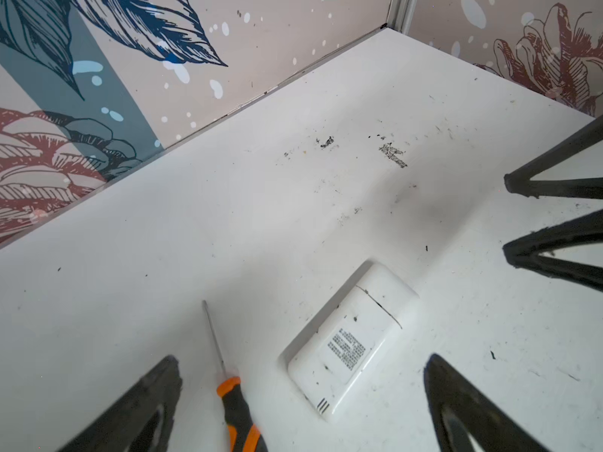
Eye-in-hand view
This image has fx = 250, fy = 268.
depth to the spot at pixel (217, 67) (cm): 37.7
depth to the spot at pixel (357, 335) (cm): 22.1
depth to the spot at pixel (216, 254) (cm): 27.8
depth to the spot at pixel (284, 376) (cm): 22.1
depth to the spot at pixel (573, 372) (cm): 22.2
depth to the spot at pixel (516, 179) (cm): 20.6
